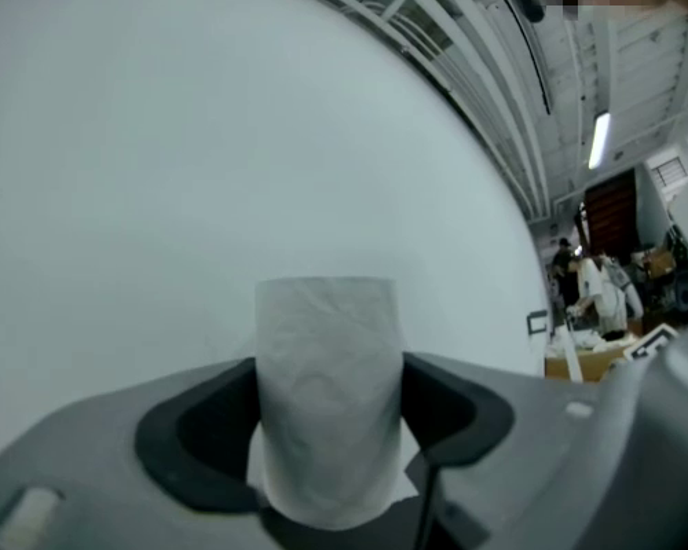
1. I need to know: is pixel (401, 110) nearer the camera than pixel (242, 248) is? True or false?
false
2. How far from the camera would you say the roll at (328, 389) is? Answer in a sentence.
Along the camera's viewing axis, the roll at (328, 389) is 88 millimeters out.
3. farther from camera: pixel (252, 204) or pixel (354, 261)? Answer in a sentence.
Of pixel (252, 204) and pixel (354, 261), the more remote from the camera is pixel (354, 261).
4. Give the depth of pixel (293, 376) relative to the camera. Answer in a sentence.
From the lens, pixel (293, 376) is about 89 millimeters away.
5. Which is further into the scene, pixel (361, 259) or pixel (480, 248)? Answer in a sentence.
In terms of distance to the camera, between pixel (361, 259) and pixel (480, 248) the larger belongs to pixel (480, 248).
